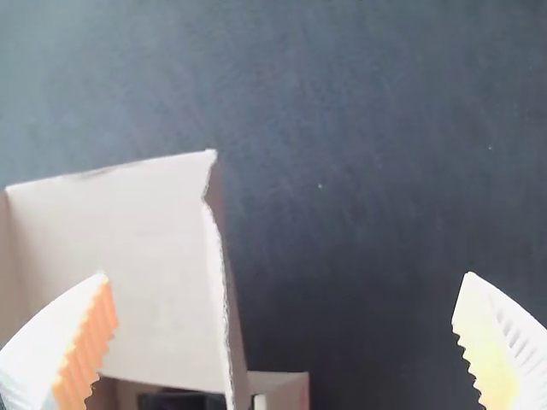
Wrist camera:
Where in the image can you see the lid? Answer: x=129, y=266
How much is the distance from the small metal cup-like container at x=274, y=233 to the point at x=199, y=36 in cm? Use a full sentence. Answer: The camera can't see the small metal cup-like container from here.
